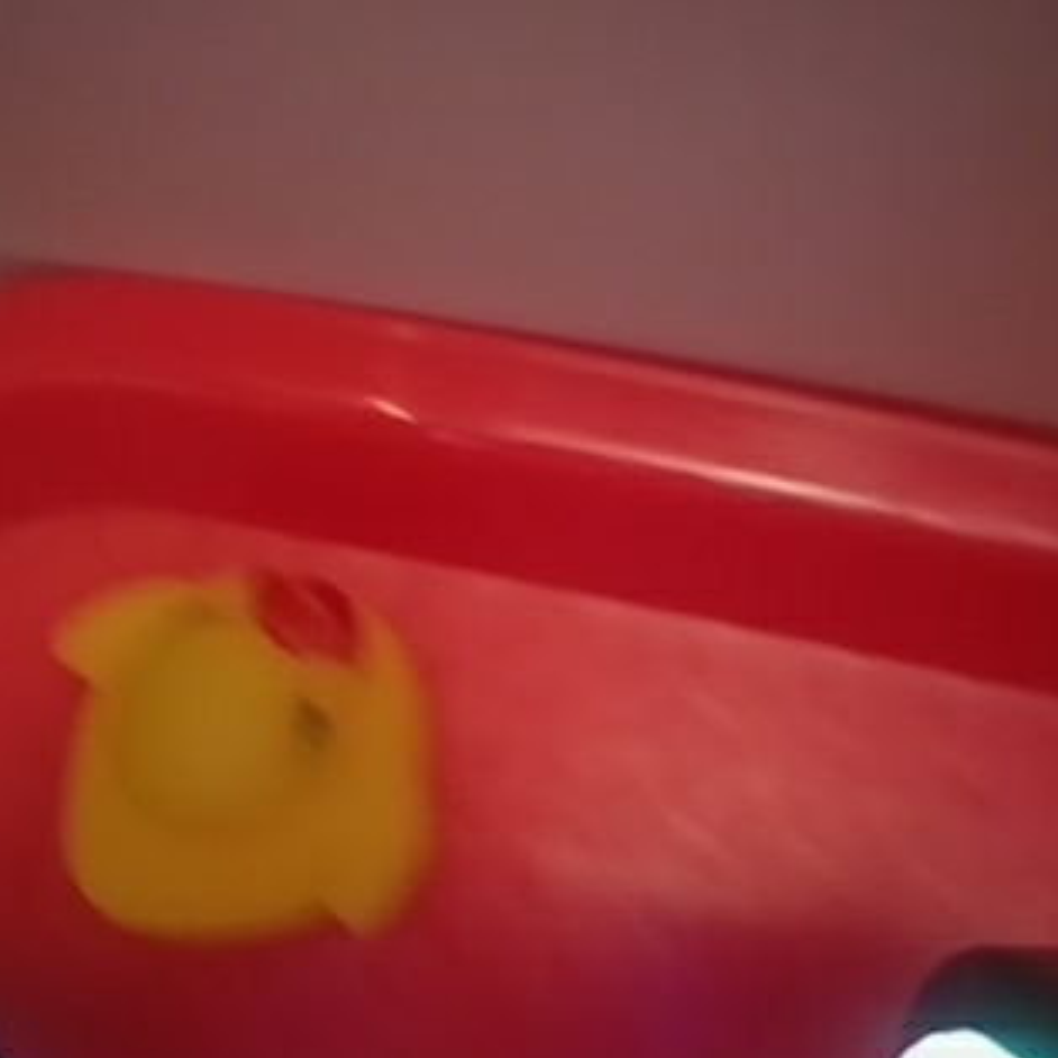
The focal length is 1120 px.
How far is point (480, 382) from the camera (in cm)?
11.0
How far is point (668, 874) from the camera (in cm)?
11.3
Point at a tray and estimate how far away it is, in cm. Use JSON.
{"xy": [810, 510], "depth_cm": 10.6}
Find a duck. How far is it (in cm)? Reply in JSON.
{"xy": [240, 763], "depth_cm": 11.3}
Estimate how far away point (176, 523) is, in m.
0.125
